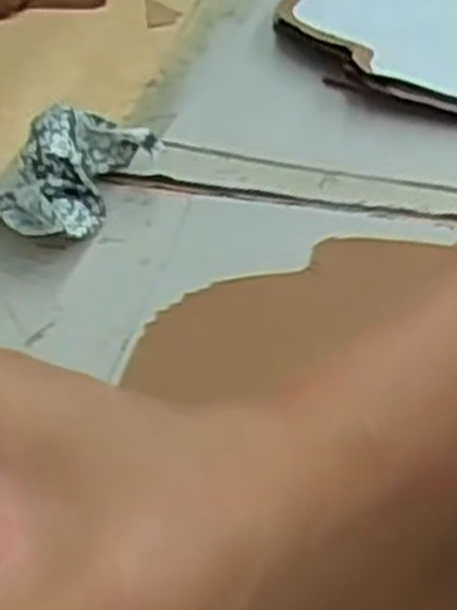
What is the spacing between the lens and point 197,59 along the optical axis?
0.59m

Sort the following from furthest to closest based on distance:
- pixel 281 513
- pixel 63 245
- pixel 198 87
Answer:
1. pixel 198 87
2. pixel 63 245
3. pixel 281 513

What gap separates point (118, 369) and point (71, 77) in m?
0.24

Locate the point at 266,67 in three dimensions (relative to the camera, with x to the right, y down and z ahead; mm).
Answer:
(24, -138, 602)

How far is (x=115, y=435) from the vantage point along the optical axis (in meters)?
0.17

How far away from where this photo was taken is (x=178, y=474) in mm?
173

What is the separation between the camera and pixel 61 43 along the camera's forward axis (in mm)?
603

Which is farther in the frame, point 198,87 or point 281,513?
point 198,87

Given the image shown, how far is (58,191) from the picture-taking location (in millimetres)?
449

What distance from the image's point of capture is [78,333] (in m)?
0.40

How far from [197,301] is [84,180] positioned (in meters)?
0.09

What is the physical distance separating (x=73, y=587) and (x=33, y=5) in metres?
0.55

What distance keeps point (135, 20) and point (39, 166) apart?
0.720 ft

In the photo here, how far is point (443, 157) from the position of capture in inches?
20.85

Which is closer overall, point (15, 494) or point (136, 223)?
point (15, 494)

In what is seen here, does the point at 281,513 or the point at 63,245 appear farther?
the point at 63,245

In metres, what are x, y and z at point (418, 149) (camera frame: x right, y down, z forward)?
(0.103, -0.083, 0.534)

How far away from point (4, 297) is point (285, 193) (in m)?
0.14

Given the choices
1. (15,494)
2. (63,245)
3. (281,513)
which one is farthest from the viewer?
(63,245)

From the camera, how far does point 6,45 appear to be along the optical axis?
593mm

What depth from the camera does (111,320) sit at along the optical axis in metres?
0.41

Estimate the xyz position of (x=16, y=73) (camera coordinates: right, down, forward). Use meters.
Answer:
(-0.114, -0.123, 0.569)

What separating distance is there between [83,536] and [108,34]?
0.50m
